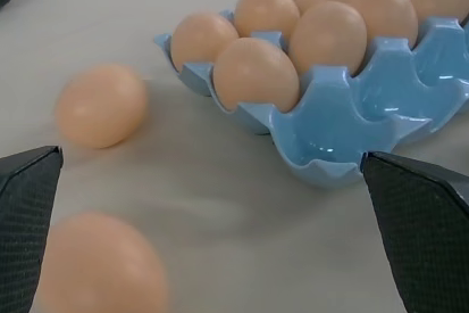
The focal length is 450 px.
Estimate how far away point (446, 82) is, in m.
0.222
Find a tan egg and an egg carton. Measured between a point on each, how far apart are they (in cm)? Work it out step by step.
Tan egg: pixel (102, 105), depth ≈ 21.3 cm
Egg carton: pixel (407, 91), depth ≈ 22.3 cm
Offset across the image ≈ 15.0 cm
Depth offset = 22.3 − 21.3 = 1.0 cm
Straight-line distance = √(offset across the image² + depth offset²) = √(15.0² + 1.0²) = 15.0 cm
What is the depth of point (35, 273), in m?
0.086
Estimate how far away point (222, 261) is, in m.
0.176
